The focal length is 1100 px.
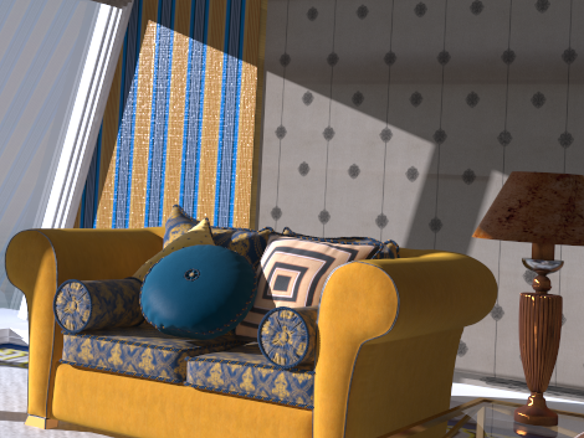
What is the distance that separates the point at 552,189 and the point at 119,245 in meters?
2.16

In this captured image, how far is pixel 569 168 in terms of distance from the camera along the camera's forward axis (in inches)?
224

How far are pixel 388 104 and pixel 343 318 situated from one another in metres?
2.50

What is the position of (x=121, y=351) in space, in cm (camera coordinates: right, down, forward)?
(-67, 52, 435)

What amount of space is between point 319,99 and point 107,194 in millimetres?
1590

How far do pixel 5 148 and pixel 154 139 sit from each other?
2502 centimetres

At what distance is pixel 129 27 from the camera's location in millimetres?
6942

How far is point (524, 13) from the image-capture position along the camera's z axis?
5800mm

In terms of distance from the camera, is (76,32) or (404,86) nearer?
(404,86)

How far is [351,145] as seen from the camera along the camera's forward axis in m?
6.25

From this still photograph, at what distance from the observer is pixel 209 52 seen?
262 inches

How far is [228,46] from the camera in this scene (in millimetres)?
6598

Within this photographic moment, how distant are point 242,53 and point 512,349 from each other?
7.48 feet

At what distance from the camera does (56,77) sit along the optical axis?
3150 centimetres

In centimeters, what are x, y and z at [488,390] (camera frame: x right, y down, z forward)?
(101, 88, 590)

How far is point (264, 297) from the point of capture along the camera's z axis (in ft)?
14.3

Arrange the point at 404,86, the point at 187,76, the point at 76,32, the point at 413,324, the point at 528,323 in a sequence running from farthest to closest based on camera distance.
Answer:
1. the point at 76,32
2. the point at 187,76
3. the point at 404,86
4. the point at 413,324
5. the point at 528,323

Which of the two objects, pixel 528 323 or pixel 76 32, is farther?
pixel 76 32

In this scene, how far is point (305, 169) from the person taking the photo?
6.39 m

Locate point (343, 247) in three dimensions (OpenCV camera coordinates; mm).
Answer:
(201, 111, 4439)

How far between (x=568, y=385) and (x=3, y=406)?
2.77m

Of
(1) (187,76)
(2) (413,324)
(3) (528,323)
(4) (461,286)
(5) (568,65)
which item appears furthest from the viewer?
(1) (187,76)

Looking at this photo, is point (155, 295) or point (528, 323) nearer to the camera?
point (528, 323)
